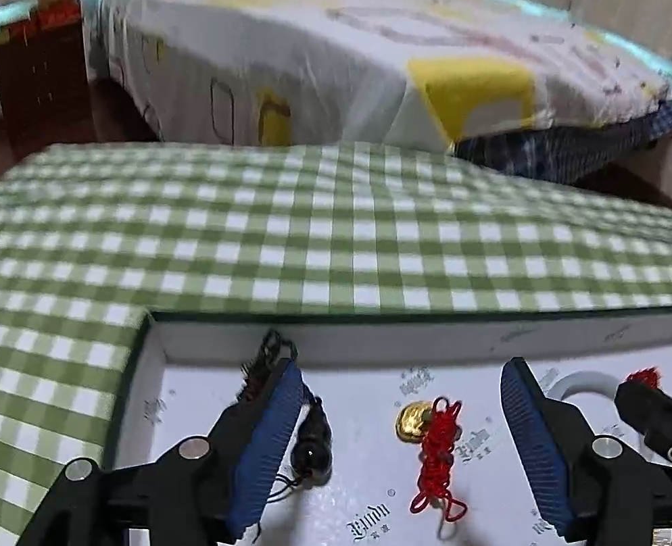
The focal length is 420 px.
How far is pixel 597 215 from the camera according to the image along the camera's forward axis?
1.169 ft

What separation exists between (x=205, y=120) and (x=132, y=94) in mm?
737

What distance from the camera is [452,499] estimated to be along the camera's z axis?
15.2 cm

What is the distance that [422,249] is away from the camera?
270 mm

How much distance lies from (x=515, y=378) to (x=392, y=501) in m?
0.086

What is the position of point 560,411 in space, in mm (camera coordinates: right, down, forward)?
(51, 33, 83)

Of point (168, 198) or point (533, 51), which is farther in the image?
point (533, 51)

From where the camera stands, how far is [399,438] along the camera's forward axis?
0.174m

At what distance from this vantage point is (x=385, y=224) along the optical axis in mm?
284

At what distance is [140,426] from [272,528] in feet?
0.221

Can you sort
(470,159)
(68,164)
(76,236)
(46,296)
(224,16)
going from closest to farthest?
(46,296), (76,236), (68,164), (470,159), (224,16)

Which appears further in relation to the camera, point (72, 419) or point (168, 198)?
point (168, 198)

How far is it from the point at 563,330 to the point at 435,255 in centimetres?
10.0

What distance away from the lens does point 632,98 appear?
0.791 m

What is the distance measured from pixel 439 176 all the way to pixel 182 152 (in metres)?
0.240

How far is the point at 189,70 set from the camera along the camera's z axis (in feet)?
2.444

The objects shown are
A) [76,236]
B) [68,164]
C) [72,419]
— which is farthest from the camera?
[68,164]

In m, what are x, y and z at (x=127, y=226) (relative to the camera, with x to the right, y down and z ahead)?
(-0.150, -0.031, 0.270)

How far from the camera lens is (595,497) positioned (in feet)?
0.190

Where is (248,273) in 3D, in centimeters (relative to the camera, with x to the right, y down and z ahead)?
(-5.3, 0.0, 24.8)

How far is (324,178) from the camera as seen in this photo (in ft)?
1.078

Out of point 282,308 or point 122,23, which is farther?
point 122,23

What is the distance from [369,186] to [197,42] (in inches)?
23.57
